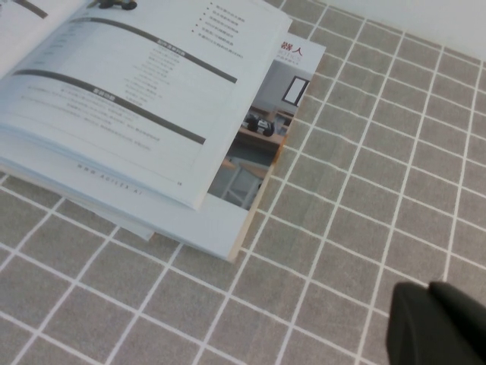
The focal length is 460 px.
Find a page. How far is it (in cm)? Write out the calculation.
Pixel: (142, 93)
Endpoints: (57, 31), (245, 113)
Size in pixels = sqrt((245 - 57)^2 + (113 - 31)^2) = 205 px
Real size: about 19.2 cm
Depth = focal length * real size / size in pixels = 460 * 19.2 / 205 = 43.1 cm
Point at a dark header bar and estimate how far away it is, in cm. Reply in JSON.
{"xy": [64, 79], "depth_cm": 38.7}
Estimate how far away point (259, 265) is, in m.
0.347
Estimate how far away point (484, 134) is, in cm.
47.7
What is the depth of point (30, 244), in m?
0.329
